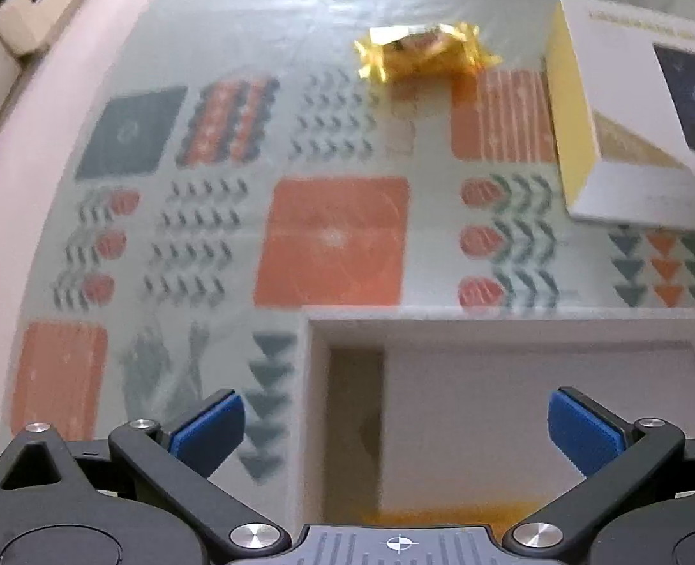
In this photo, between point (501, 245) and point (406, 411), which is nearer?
point (406, 411)

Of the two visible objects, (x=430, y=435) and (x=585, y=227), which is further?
(x=585, y=227)

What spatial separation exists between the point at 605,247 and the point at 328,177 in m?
0.21

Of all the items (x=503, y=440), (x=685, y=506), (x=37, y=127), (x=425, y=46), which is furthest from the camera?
(x=37, y=127)

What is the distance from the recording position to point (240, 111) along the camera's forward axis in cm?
39.4

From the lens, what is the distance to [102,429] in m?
0.31

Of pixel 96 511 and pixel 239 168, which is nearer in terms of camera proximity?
pixel 96 511

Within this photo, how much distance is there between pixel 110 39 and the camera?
5.649 ft

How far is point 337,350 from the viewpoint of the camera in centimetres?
29.5

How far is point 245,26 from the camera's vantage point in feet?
1.45

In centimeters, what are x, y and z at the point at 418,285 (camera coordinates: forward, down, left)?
(31.3, 0.2, -4.7)

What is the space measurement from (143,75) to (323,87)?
0.21 metres

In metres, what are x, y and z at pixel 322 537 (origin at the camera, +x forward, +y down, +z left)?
(0.062, 0.036, 0.004)

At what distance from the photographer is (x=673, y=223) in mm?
289

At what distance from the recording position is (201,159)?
1.246 ft

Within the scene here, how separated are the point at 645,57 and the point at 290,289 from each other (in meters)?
0.31

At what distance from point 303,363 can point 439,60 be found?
0.26 m

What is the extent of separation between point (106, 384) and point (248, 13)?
393 mm

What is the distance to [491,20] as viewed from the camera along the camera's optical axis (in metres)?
0.40

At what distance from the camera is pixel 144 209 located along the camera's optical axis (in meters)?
0.37

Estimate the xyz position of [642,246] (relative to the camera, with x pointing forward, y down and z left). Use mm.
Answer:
(299, -27, -213)

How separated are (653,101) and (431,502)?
300mm

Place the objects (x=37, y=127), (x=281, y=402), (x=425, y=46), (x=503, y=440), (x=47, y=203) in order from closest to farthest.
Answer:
1. (x=503, y=440)
2. (x=281, y=402)
3. (x=425, y=46)
4. (x=47, y=203)
5. (x=37, y=127)
